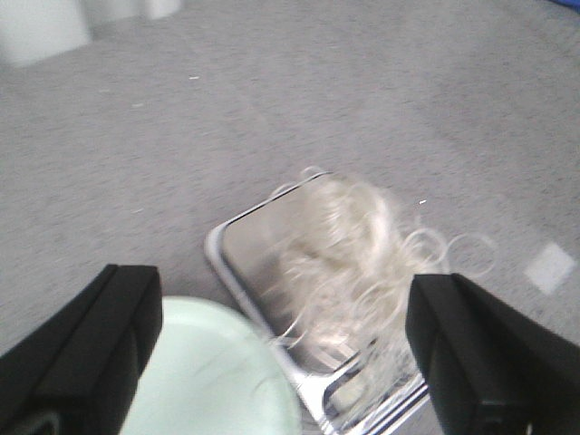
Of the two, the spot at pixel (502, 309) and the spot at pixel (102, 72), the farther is the spot at pixel (102, 72).
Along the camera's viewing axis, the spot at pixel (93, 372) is 73 mm out.
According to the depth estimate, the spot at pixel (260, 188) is 440 mm from the camera.
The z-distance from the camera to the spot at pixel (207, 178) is 436 mm.
